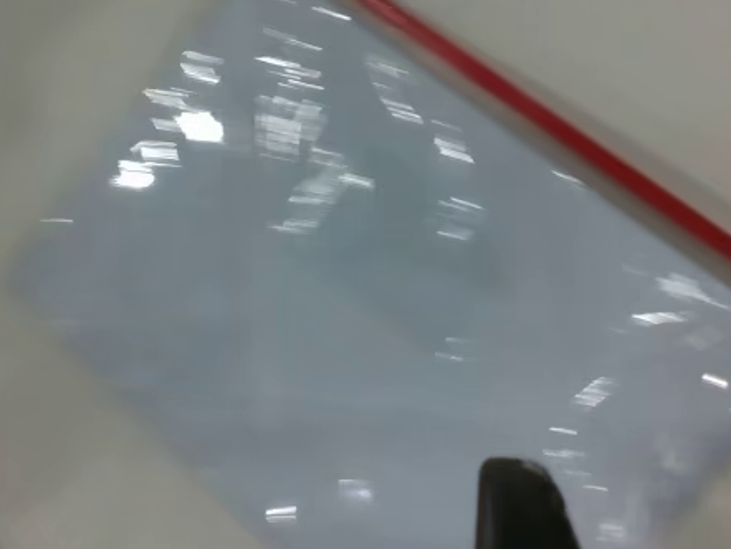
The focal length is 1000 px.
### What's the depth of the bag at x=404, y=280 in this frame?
Around 0.447 m.

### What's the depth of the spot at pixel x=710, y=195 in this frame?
Around 0.418 m.

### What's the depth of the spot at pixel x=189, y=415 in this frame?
Around 0.469 m.

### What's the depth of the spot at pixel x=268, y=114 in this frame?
Around 0.475 m.

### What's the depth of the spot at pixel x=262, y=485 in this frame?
Around 0.454 m.

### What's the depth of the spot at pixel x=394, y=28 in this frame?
Around 0.464 m.

